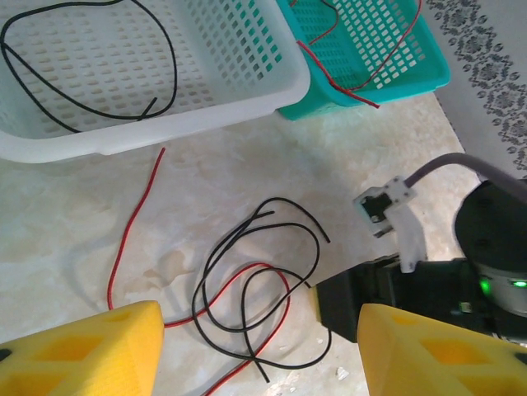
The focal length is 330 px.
To get my fingers lined up with the white basket near x=242, y=68, which way and how far do I move sideways?
Left 0.8 in
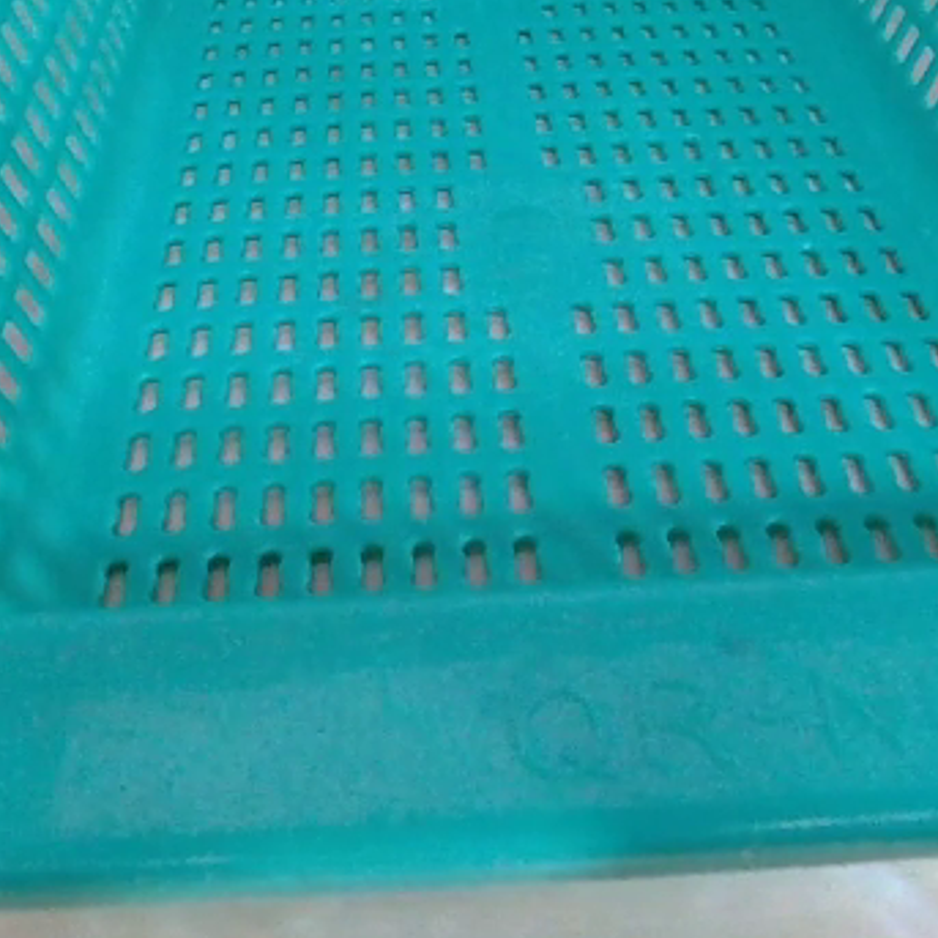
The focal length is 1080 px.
To get my fingers lined up with the teal basket near x=564, y=324, which way and how far do I move sideways?
Right 0.9 in
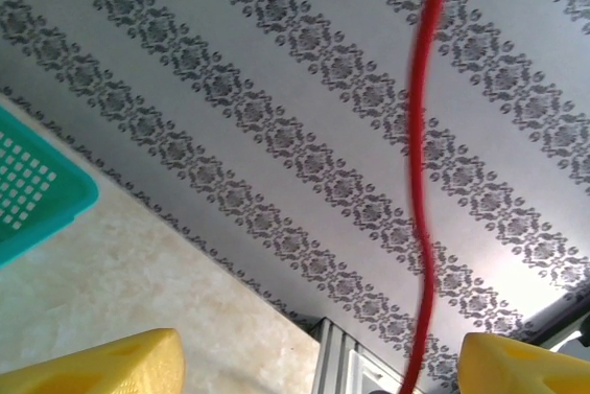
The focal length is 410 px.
To get my fingers lined up with the teal basket near x=40, y=190, which way and how far do I move sideways?
Left 11.4 in
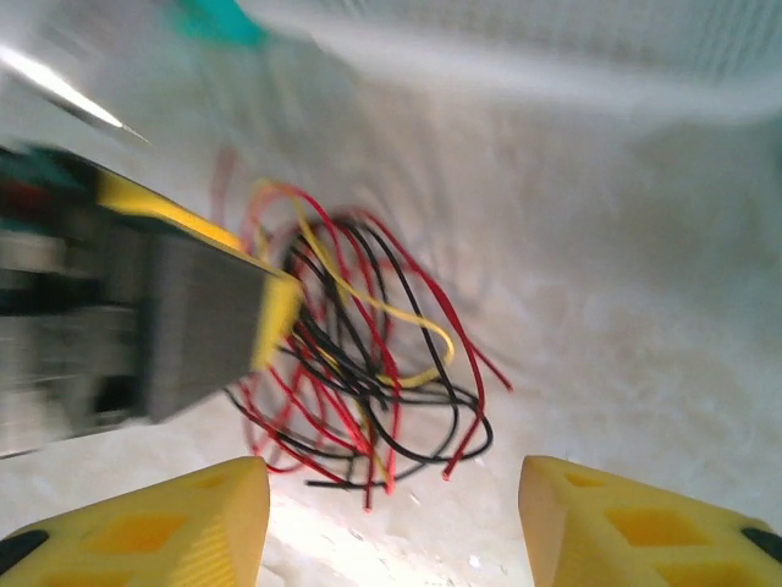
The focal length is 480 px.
To get my fingers lined up with the white basket near x=668, y=58, which way and how far do I move sideways?
Right 6.4 in
